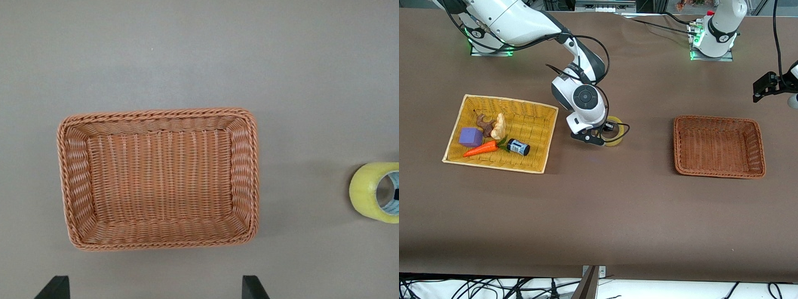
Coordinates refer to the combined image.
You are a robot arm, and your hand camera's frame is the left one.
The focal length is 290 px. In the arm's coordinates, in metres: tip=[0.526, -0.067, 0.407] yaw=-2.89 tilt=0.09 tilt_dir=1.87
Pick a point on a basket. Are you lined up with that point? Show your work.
Basket: at (158, 179)
Spot straight below the gripper: (168, 167)
Offset right in the picture: about -0.020 m
Offset up in the picture: about -0.023 m
Picture right, in the arm's axes = (cos(yaw), sin(yaw)) = (cos(-2.89), sin(-2.89)) = (-0.969, -0.249)
Picture up, in the arm's axes = (-sin(yaw), cos(yaw)) = (0.249, -0.969)
Move = offset right * picture right + offset up * picture up = -0.020 * (-0.969, -0.249) + (-0.023) * (0.249, -0.969) = (0.014, 0.027) m
New position = tip + move = (0.526, -0.067) + (0.014, 0.027) = (0.540, -0.040) m
Distance to move = sqrt(0.014^2 + 0.027^2) = 0.030 m
Lined up (within 0.02 m)? 0.030 >= 0.02, so no
